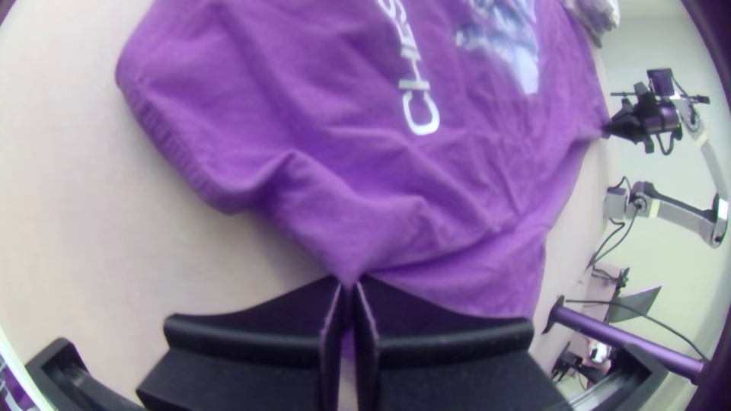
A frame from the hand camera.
The distance from the camera to the spot at pixel (x=535, y=101) comes out to 176 millimetres.
The distance from the camera to the spot at pixel (x=132, y=210) comes out to 91 millimetres.
The distance from the camera to the spot at pixel (x=409, y=160) comes out to 124 millimetres.
